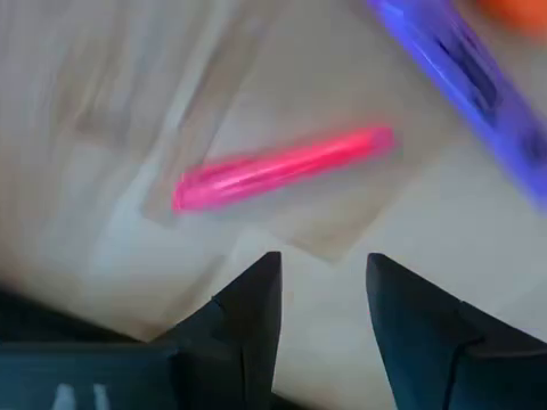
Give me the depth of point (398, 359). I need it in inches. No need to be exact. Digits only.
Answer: 3
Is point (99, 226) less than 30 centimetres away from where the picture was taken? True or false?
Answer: true
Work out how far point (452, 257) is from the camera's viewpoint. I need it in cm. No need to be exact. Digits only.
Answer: 17
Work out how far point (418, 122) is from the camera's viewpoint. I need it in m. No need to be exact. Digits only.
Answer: 0.13
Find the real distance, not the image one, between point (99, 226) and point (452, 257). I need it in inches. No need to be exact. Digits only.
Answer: 6
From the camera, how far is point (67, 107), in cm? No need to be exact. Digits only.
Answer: 14
